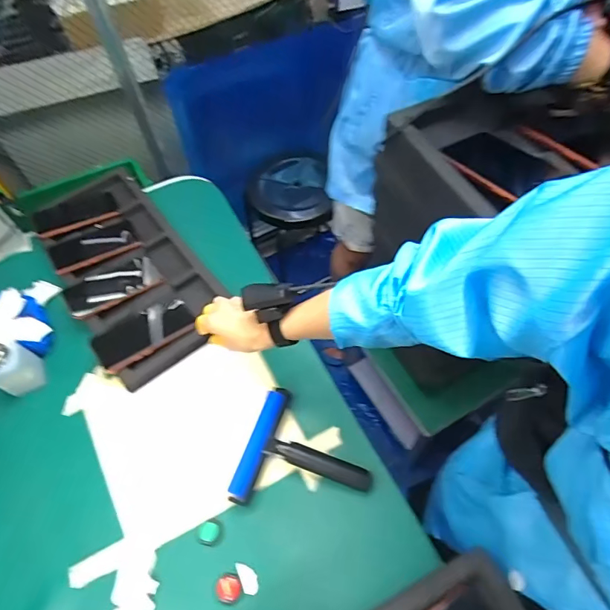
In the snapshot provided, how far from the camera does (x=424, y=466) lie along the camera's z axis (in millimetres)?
1260

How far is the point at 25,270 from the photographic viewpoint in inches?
31.15

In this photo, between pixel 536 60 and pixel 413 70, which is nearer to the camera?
pixel 536 60

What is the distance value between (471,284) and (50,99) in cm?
101.4

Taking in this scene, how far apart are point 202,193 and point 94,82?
0.377 meters

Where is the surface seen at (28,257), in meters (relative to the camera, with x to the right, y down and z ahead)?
(-0.531, -0.092, 0.817)

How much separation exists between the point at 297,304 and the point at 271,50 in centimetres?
106.0

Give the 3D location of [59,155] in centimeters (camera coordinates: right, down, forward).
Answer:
(-61.6, -37.5, 106.8)

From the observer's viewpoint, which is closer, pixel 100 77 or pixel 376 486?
pixel 376 486

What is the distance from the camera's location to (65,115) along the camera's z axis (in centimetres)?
97.9

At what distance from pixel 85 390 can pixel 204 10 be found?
4.709 ft

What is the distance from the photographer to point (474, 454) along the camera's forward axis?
0.578 metres

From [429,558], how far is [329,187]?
641mm

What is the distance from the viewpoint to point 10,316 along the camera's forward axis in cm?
70.2

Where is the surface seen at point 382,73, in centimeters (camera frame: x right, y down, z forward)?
(12.1, -36.1, 66.2)

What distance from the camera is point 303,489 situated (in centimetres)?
58.2

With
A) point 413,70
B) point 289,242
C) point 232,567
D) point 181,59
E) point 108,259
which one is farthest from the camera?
point 289,242

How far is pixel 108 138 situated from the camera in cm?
105.9

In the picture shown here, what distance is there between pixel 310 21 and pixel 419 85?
66.6cm

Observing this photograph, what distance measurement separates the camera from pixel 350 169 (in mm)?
807

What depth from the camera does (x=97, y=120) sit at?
3.314ft

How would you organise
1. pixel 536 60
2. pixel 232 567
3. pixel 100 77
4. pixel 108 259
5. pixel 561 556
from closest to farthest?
pixel 561 556
pixel 536 60
pixel 232 567
pixel 108 259
pixel 100 77

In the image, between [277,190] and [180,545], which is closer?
[180,545]
